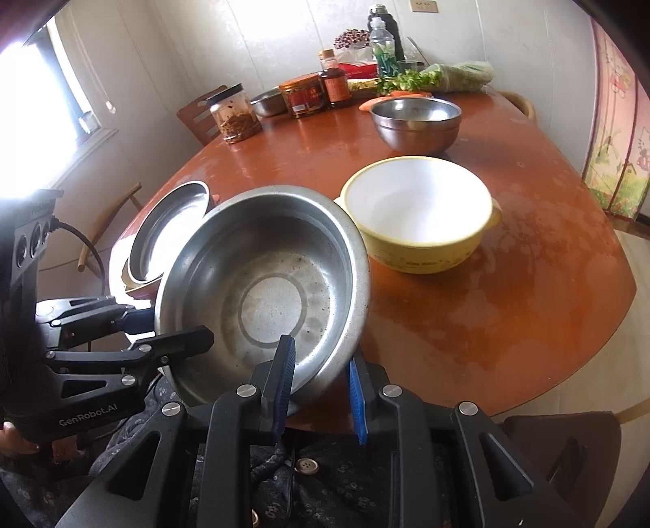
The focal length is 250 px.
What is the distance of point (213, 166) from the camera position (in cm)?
46.4

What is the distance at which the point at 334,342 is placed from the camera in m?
0.14

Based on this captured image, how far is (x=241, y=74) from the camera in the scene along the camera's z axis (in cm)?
103.7

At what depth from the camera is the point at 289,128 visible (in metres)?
0.47

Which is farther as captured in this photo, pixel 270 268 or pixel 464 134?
pixel 464 134

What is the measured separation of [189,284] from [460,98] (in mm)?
670

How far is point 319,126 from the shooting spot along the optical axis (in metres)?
0.43

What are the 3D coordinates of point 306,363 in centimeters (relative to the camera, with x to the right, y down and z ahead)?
(-0.8, 5.1, 14.5)

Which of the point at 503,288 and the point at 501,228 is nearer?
the point at 503,288

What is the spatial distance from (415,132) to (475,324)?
0.21m

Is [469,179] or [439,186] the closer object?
[469,179]

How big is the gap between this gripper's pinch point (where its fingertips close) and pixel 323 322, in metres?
0.03

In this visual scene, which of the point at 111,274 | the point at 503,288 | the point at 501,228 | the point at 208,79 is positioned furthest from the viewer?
the point at 208,79

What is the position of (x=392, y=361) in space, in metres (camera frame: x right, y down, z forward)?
(0.046, 0.054, 0.150)

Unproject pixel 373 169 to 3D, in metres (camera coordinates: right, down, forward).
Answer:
(0.047, -0.095, 0.203)

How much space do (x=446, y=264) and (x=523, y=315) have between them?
74 mm

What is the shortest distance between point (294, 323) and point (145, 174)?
4.484 feet

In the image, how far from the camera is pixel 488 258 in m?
0.17

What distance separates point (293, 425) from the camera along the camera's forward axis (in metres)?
0.14

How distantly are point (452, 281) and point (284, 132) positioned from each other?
1.515ft

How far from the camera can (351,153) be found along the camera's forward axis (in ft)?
1.07

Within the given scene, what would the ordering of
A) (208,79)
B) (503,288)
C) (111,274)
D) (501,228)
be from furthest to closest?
1. (208,79)
2. (111,274)
3. (501,228)
4. (503,288)

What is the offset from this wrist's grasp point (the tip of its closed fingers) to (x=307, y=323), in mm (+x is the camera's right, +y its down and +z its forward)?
(-9, -8, 28)

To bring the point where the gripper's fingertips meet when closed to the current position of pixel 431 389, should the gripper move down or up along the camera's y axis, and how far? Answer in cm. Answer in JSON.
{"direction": "down", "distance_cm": 3.1}

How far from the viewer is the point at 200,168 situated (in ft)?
1.60

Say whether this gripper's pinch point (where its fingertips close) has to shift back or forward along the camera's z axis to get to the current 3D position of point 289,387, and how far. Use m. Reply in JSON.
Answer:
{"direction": "back", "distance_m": 0.034}

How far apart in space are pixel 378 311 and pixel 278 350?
0.09 metres
